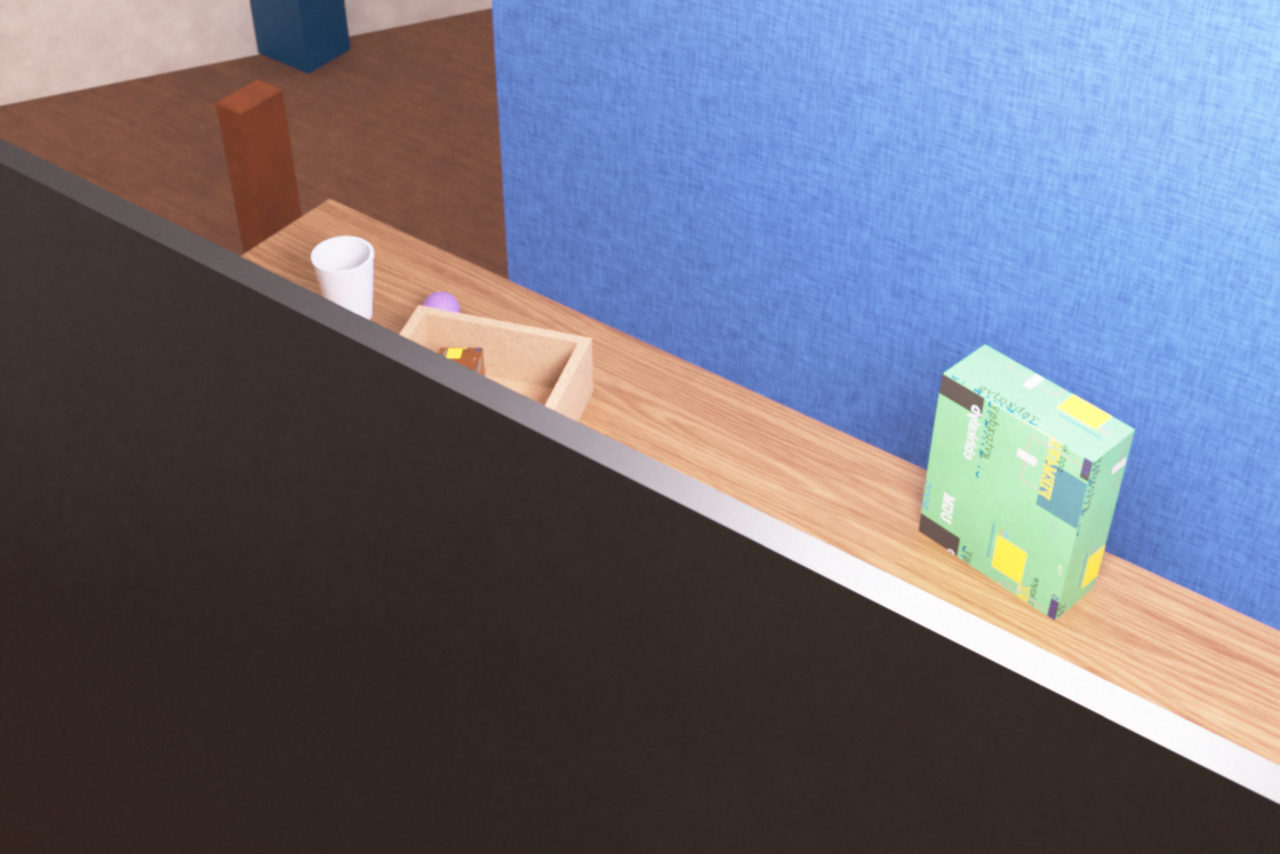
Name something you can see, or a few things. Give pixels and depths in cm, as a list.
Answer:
- box (1022, 480): 157.5 cm

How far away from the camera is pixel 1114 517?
2.137 meters

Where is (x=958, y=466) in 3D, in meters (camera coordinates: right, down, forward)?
(0.304, 0.038, 1.632)

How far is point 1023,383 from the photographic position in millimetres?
1577

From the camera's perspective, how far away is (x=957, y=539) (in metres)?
1.684

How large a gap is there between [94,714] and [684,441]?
2.148ft

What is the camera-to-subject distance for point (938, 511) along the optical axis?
168.5cm

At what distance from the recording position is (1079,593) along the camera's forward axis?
1.643 metres

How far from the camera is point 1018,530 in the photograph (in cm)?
161.1

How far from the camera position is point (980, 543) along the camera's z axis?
1.661m

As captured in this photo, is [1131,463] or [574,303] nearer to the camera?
[1131,463]

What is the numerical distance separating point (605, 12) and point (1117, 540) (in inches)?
36.74

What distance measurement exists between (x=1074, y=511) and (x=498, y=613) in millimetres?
661

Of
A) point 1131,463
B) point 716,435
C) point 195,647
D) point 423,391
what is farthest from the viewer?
point 1131,463

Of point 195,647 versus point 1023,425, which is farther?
point 1023,425

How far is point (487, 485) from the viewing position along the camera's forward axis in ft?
3.341

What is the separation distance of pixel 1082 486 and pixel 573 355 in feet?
1.853

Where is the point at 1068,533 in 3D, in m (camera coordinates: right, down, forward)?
(0.391, 0.097, 1.562)
